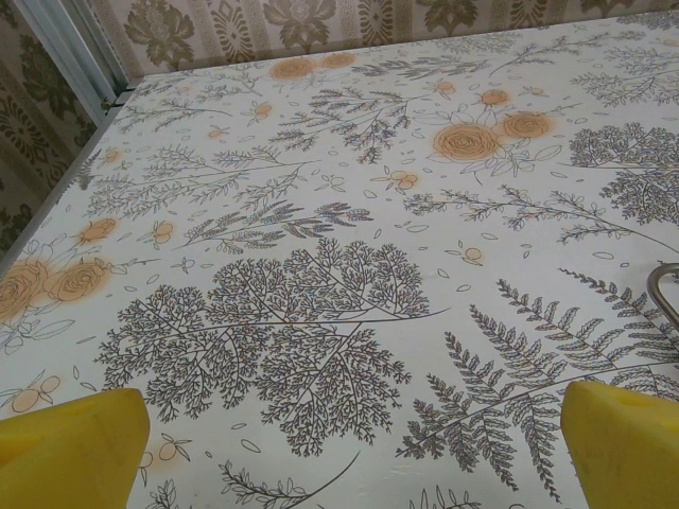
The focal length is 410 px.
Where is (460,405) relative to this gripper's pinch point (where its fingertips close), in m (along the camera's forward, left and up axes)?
(0.063, -0.043, -0.023)

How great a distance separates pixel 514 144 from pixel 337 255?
0.437 ft

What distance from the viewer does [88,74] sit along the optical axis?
409mm

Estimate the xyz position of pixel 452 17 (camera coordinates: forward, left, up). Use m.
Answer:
(0.390, -0.104, 0.226)

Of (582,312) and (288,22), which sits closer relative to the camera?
(582,312)

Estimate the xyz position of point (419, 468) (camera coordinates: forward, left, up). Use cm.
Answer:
(14.5, -2.7, -7.5)

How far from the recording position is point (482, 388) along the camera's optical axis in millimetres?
160

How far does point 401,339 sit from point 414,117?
173mm

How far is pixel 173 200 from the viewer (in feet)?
0.861

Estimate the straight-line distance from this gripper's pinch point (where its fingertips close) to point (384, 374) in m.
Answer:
0.078

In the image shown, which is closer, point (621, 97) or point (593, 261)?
point (593, 261)

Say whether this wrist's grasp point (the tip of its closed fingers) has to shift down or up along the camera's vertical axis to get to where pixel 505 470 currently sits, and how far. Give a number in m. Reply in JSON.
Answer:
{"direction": "down", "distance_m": 0.040}

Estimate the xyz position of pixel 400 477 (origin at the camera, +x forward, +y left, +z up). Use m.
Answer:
(0.143, -0.020, -0.078)

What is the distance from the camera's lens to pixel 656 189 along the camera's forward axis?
0.702ft

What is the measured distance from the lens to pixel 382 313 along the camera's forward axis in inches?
7.40

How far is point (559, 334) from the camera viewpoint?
0.170 m

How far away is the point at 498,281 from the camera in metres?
0.190

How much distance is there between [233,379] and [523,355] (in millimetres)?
121

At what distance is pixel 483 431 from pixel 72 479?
12.8 cm

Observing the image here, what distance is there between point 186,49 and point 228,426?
1.303 feet

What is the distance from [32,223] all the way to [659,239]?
37.2 cm

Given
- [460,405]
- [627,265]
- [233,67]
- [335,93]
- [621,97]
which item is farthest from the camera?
[233,67]

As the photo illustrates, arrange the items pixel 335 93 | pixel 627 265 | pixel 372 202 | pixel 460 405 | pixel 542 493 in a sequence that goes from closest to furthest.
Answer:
pixel 542 493 → pixel 460 405 → pixel 627 265 → pixel 372 202 → pixel 335 93

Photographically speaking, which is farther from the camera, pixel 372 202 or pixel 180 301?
pixel 372 202

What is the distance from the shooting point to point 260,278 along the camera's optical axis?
0.692 feet

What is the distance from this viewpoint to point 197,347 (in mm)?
189

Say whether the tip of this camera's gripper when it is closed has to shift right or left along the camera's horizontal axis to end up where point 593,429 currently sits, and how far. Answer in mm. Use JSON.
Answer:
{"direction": "right", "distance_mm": 48}
